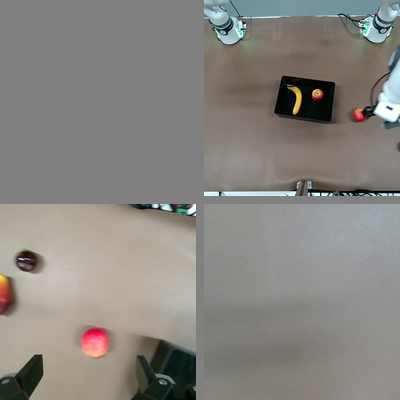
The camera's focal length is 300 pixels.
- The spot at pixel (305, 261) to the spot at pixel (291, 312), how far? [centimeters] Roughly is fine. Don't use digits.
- twelve centimetres
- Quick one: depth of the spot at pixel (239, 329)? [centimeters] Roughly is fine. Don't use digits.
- sixty-seven centimetres
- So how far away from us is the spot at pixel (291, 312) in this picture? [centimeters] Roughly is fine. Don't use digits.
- sixty-five centimetres
